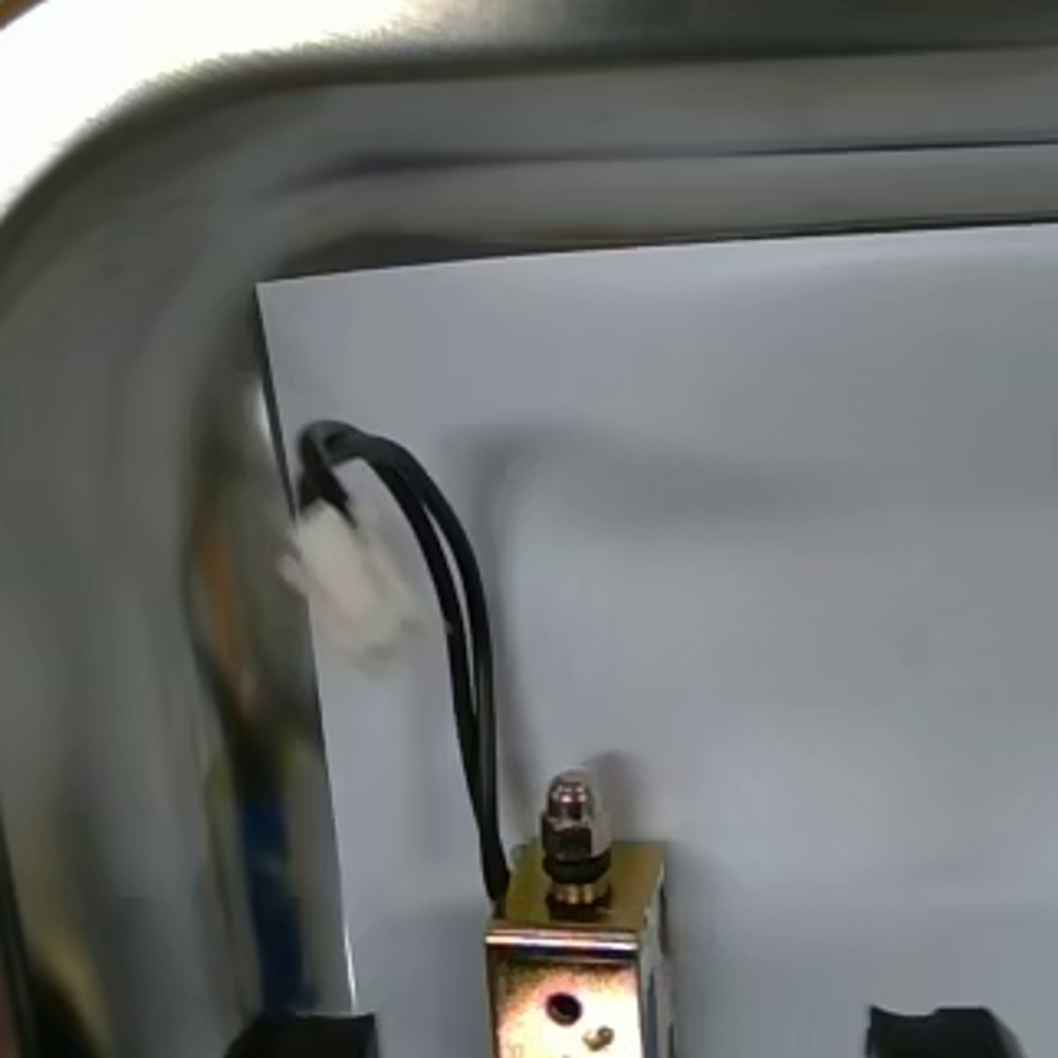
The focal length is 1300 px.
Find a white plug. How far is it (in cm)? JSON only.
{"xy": [353, 589], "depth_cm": 11.4}
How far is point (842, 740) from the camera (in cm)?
11.8
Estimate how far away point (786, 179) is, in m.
0.103
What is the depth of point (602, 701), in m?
0.117
